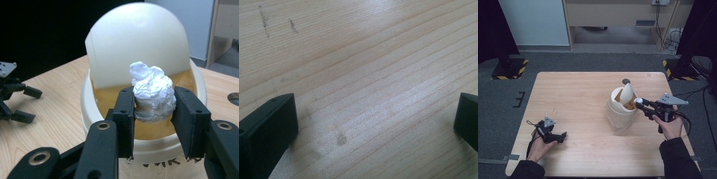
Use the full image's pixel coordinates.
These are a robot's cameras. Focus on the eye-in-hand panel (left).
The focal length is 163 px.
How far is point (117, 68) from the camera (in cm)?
13.4
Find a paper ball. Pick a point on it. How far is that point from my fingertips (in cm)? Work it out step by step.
Where the fingertips would meet: at (153, 98), depth ≈ 11.2 cm
Paper ball: at (152, 91), depth ≈ 8.5 cm
Ahead = object depth - fingertip depth = 8.5 - 11.2 = -2.7 cm
Right of the fingertips ≈ -0.3 cm
Down from the fingertips ≈ -0.5 cm
Distance = sqrt(ahead^2 + right^2 + down^2) = sqrt((-2.7)^2 + (-0.3)^2 + (-0.5)^2) = 2.8 cm
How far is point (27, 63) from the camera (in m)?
0.926
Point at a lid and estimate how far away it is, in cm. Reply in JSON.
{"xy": [138, 41], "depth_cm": 12.8}
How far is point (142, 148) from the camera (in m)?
0.126
